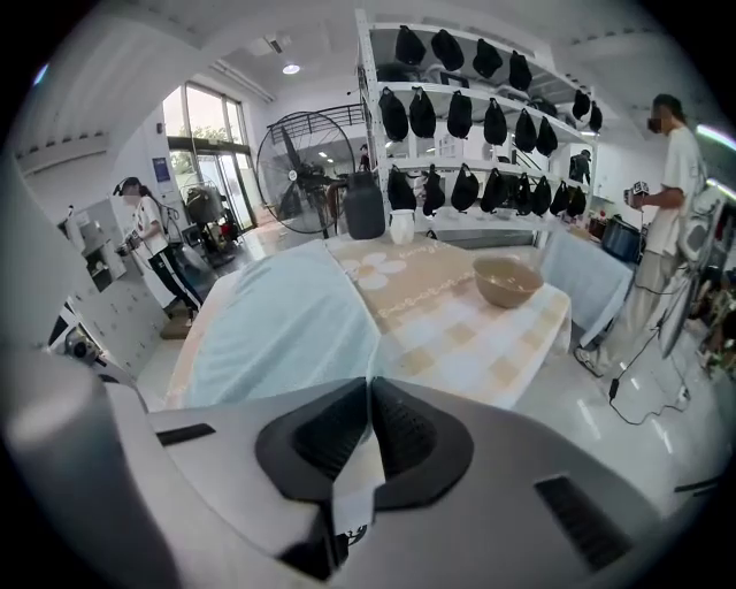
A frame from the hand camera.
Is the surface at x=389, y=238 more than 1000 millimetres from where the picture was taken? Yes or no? No
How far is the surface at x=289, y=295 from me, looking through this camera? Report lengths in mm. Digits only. 350
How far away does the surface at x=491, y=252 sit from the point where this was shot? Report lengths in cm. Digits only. 167.4
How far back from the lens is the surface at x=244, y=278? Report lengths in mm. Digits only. 449
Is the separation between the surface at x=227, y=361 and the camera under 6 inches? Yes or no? No
